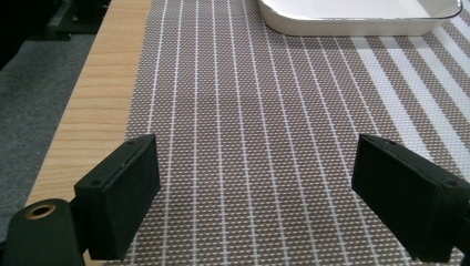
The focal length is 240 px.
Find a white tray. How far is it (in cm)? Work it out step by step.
Position in the image: (324, 24)
Endpoints: (263, 17), (449, 17)
Span in pixels = 449 - 263 = 186 px
Physical span: about 12.9 cm
Depth = focal length * physical span / span in pixels = 240 * 12.9 / 186 = 16.6 cm
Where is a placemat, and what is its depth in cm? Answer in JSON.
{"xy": [258, 101], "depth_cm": 14.4}
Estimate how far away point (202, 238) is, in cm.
10.4
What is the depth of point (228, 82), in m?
0.151
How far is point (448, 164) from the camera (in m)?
0.126
